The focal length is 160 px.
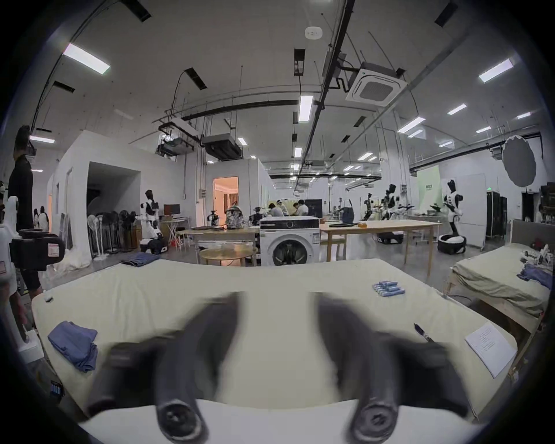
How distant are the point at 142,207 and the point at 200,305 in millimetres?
3815

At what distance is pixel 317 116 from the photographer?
13.191 ft

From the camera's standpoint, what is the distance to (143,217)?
3083 mm

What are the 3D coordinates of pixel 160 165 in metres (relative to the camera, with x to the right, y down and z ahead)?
(-4.178, -2.042, 4.710)

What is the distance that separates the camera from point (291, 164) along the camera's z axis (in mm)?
8925

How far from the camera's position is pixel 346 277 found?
824 mm

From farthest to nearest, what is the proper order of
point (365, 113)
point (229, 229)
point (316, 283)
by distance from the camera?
point (365, 113)
point (229, 229)
point (316, 283)

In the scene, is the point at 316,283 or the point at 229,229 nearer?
the point at 316,283

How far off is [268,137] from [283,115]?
2.157 m

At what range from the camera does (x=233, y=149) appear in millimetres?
5631

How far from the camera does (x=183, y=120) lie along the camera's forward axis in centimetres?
360.0

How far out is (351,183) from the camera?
794.6 cm

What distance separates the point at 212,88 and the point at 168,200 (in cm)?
433.4

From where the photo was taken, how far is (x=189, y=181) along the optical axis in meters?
5.845

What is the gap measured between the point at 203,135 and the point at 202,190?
233.0cm

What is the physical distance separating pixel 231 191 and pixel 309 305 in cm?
667.9

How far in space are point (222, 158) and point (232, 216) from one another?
526.6 cm

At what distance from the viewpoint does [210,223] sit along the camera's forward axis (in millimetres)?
3760

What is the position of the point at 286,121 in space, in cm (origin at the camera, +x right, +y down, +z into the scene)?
(41.4, -482.9, 694.9)

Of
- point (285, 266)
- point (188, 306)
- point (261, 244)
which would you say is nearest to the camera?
point (188, 306)

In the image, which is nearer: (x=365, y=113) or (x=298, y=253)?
(x=298, y=253)

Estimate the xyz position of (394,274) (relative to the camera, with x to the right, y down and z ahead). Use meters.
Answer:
(0.674, 0.299, 0.760)
